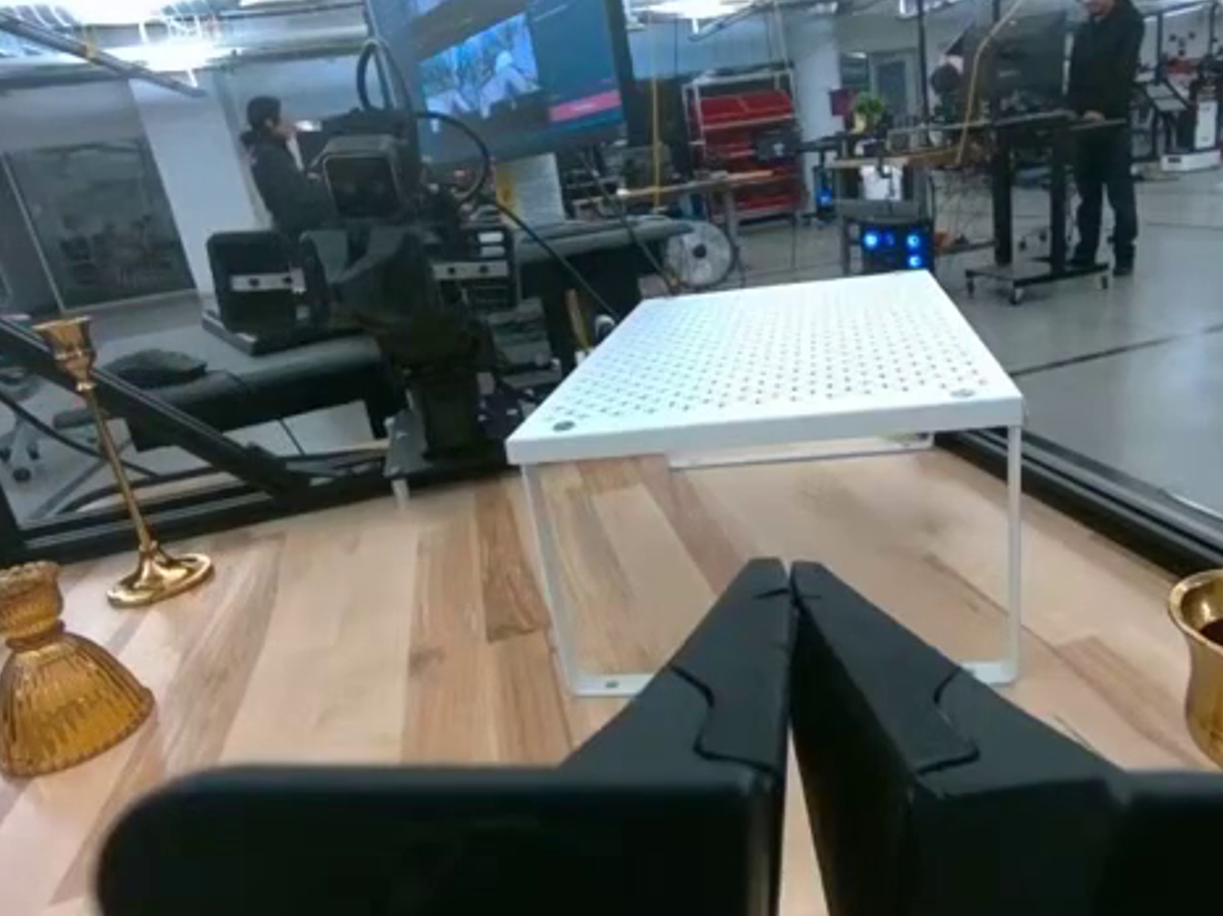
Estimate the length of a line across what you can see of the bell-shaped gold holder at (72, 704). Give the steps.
Actual size ≈ 10.2 cm
Edges: (41, 561), (80, 762)
Size in pixels = √((80 − 41)² + (762 − 561)²) = 205 px
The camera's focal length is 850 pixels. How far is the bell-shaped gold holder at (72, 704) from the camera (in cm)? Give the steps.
Depth = focal length × actual size / size in pixels = 850 × 10.2 / 205 = 42.3 cm
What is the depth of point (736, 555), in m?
0.542
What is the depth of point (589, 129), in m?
1.010
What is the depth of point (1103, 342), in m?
3.916
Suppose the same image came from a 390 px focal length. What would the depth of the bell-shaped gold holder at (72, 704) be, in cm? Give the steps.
Depth = focal length × actual size / size in pixels = 390 × 10.2 / 205 = 19.4 cm
